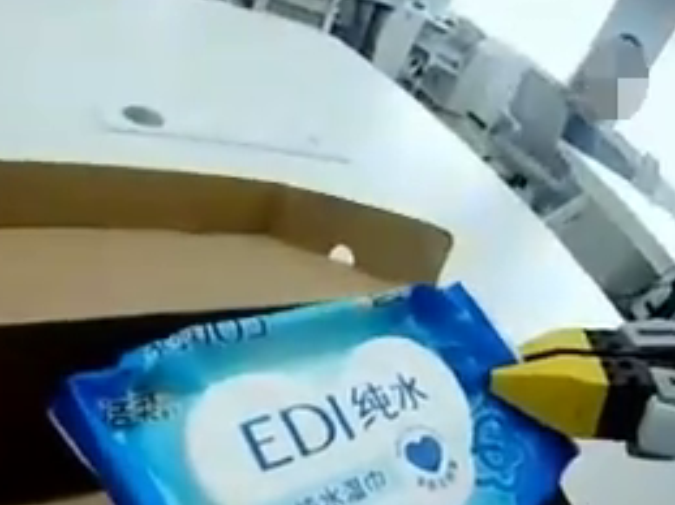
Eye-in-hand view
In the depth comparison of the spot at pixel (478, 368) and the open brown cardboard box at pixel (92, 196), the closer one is the spot at pixel (478, 368).
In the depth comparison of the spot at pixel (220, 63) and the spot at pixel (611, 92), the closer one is the spot at pixel (220, 63).
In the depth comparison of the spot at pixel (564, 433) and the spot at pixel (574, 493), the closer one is the spot at pixel (564, 433).
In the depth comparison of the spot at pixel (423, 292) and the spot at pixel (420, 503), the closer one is the spot at pixel (420, 503).
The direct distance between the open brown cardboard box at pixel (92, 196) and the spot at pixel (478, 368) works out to 9 in.
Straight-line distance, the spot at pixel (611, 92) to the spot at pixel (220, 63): 192 in.
